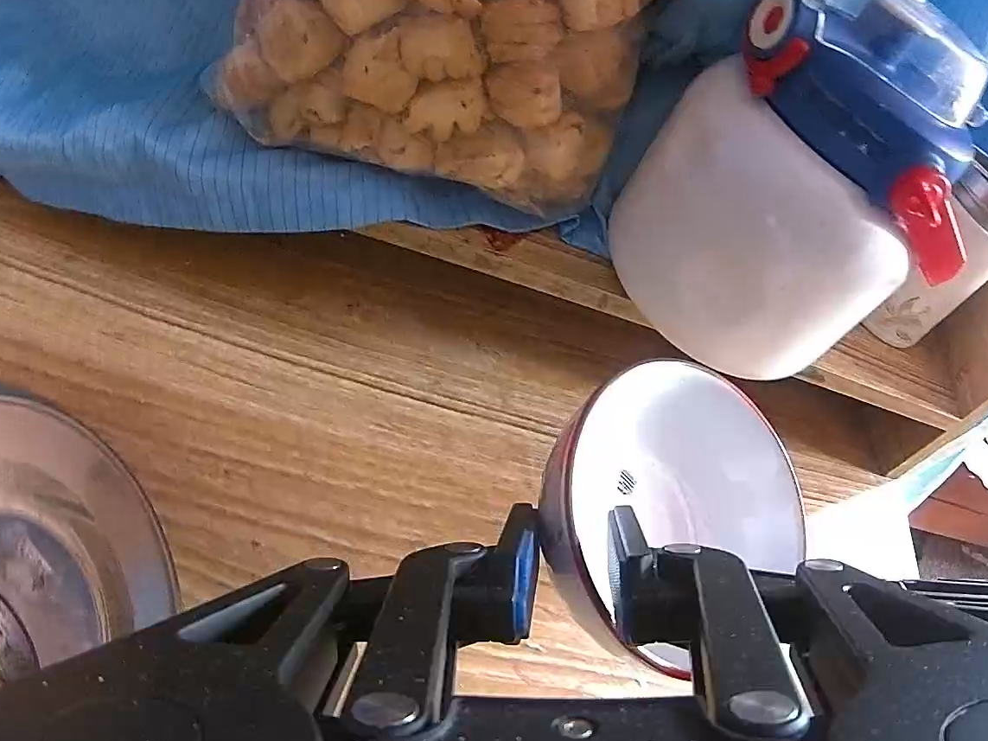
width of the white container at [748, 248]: 0.10 m
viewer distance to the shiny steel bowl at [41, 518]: 0.16 m
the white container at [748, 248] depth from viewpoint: 0.21 m
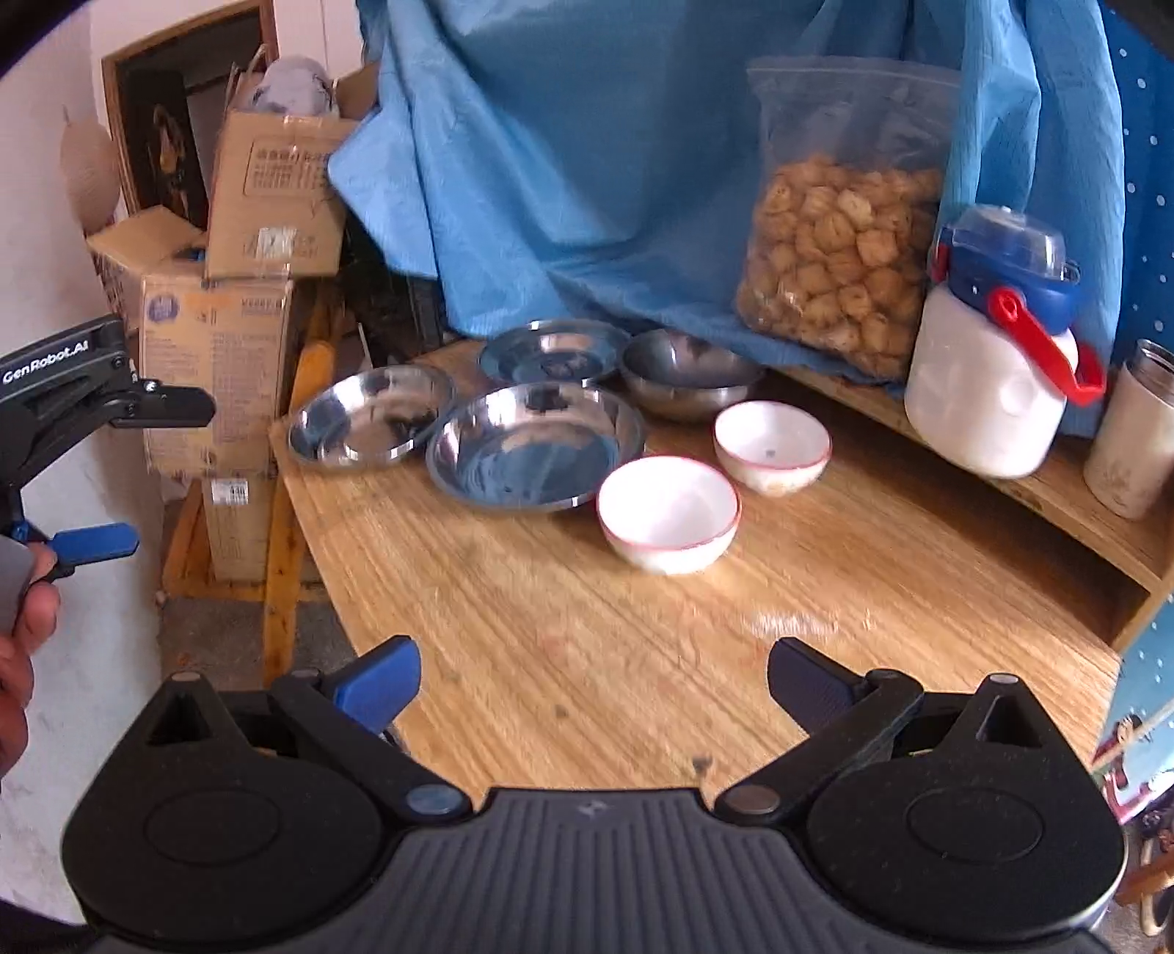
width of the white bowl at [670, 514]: 0.09 m
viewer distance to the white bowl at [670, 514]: 0.35 m
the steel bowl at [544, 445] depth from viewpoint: 0.43 m
